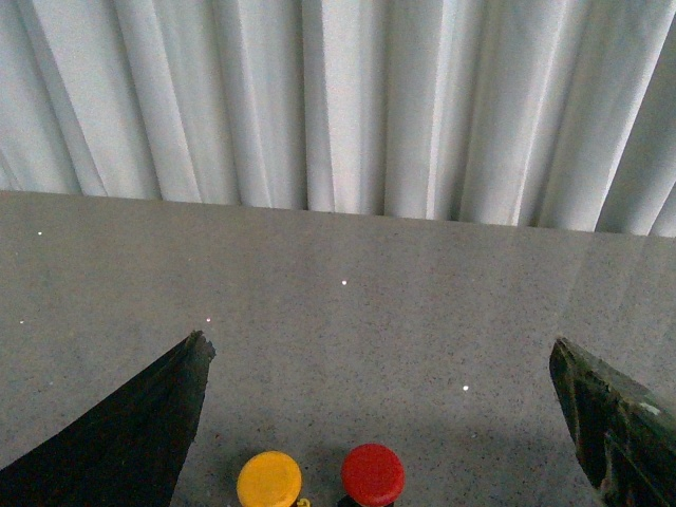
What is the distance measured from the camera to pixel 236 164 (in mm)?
724

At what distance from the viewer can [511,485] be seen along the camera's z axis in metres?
0.32

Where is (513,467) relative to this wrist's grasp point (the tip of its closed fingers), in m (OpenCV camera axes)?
(0.129, 0.142, 0.227)

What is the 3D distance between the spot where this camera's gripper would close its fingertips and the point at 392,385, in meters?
0.32

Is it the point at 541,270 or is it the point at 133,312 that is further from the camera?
the point at 541,270

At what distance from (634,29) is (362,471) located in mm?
586

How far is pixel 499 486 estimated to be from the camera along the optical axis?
0.32 metres

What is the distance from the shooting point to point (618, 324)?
0.48 meters

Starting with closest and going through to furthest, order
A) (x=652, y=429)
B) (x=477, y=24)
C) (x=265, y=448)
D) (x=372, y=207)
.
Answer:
(x=652, y=429), (x=265, y=448), (x=477, y=24), (x=372, y=207)

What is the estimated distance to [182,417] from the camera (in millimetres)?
86

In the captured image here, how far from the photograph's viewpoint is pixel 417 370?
1.381 ft

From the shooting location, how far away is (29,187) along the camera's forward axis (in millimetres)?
798

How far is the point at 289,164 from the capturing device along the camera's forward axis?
0.71 meters

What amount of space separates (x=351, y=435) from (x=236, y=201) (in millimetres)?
534

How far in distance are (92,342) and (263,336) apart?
187 mm

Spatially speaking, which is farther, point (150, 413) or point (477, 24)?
point (477, 24)

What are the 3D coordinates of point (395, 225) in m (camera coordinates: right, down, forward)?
(0.097, -0.057, 0.709)

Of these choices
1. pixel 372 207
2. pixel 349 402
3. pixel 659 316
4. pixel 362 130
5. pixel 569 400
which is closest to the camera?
pixel 569 400

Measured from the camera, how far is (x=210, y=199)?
30.67 inches

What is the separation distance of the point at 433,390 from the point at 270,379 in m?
0.16

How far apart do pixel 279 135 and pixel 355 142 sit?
12.5 centimetres

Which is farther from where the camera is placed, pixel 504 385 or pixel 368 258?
pixel 368 258

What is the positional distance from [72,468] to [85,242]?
2.279 feet

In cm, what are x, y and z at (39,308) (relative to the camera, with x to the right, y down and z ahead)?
(-36.6, 6.0, 51.2)

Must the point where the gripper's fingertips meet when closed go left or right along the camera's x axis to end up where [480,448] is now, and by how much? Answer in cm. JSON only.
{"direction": "right", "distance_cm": 10.8}

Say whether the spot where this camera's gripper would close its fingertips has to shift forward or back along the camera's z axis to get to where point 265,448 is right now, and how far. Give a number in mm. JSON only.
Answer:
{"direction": "forward", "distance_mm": 245}

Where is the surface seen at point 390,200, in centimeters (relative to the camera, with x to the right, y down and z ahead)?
(9.0, -10.1, 71.9)
